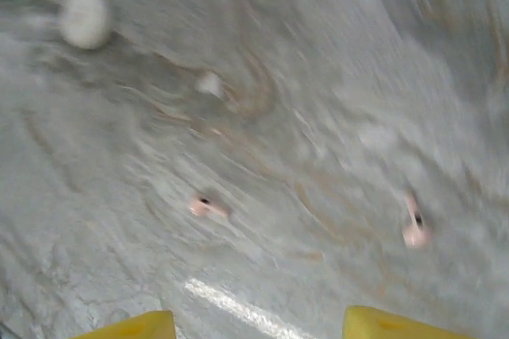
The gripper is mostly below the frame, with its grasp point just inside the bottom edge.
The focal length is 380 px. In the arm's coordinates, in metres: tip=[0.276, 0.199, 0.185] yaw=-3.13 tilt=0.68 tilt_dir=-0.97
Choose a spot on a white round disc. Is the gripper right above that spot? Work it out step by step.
White round disc: at (85, 18)
Spot straight below the gripper: (364, 262)
Gap right in the picture: about -0.221 m
Gap up in the picture: about 0.208 m
Picture right, in the arm's axes = (cos(yaw), sin(yaw)) = (cos(-3.13), sin(-3.13)) = (-1.000, -0.012)
Picture up, in the arm's axes = (-sin(yaw), cos(yaw)) = (0.012, -1.000)
Move = gap right * picture right + gap up * picture up = -0.221 * (-1.000, -0.012) + 0.208 * (0.012, -1.000) = (0.223, -0.205) m
Goal = tip + move = (0.276, 0.199) + (0.223, -0.205) = (0.499, -0.006) m
Length of the move = sqrt(0.223^2 + (-0.205)^2) = 0.303 m
Lined up (within 0.02 m)? 0.303 >= 0.02, so no
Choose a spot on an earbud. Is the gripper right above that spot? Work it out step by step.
Earbud: at (206, 206)
Spot straight below the gripper: (364, 262)
Gap right in the picture: about -0.114 m
Gap up in the picture: about 0.040 m
Picture right, in the arm's axes = (cos(yaw), sin(yaw)) = (cos(-3.13), sin(-3.13)) = (-1.000, -0.012)
Picture up, in the arm's axes = (-sin(yaw), cos(yaw)) = (0.012, -1.000)
Move = gap right * picture right + gap up * picture up = -0.114 * (-1.000, -0.012) + 0.040 * (0.012, -1.000) = (0.114, -0.039) m
Goal = tip + move = (0.276, 0.199) + (0.114, -0.039) = (0.390, 0.160) m
Length of the move = sqrt(0.114^2 + (-0.039)^2) = 0.120 m
Lined up (within 0.02 m)? 0.120 >= 0.02, so no
